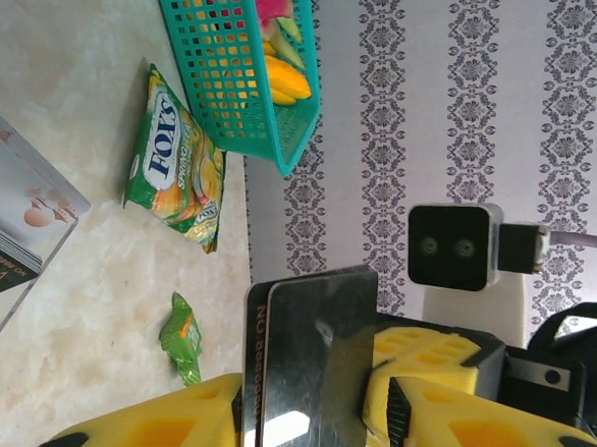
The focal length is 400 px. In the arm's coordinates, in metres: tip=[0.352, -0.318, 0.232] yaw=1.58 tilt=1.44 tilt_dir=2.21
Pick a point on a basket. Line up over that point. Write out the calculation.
Basket: at (239, 71)
Going straight down, the gripper lands at: (307, 393)
Gap right in the picture ≈ 0.245 m, ignoring height (the point only appears left of the landing spot because of the viewpoint)
Gap up in the picture ≈ 0.257 m
Picture right, in the arm's axes = (cos(yaw), sin(yaw)) = (cos(1.58), sin(1.58)) = (-0.009, 1.000)
Picture up, in the arm's axes = (-sin(yaw), cos(yaw)) = (-1.000, -0.009)
Move = gap right × picture right + gap up × picture up = 0.245 × (-0.009, 1.000) + 0.257 × (-1.000, -0.009) = (-0.259, 0.243) m
Target = tip + move = (0.352, -0.318) + (-0.259, 0.243) = (0.093, -0.075) m
Length of the move = √((-0.259)² + 0.243²) = 0.355 m
Already lined up (within 0.02 m)? 0.355 ≥ 0.02, so no
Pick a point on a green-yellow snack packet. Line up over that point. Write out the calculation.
Green-yellow snack packet: at (178, 163)
Going straight down, the gripper lands at: (307, 393)
Gap right in the picture ≈ 0.228 m, ignoring height (the point only appears left of the landing spot because of the viewpoint)
Gap up in the picture ≈ 0.157 m
Picture right, in the arm's axes = (cos(yaw), sin(yaw)) = (cos(1.58), sin(1.58)) = (-0.009, 1.000)
Picture up, in the arm's axes = (-sin(yaw), cos(yaw)) = (-1.000, -0.009)
Move = gap right × picture right + gap up × picture up = 0.228 × (-0.009, 1.000) + 0.157 × (-1.000, -0.009) = (-0.159, 0.227) m
Target = tip + move = (0.352, -0.318) + (-0.159, 0.227) = (0.193, -0.091) m
Length of the move = √((-0.159)² + 0.227²) = 0.277 m
Already lined up (within 0.02 m)? 0.277 ≥ 0.02, so no
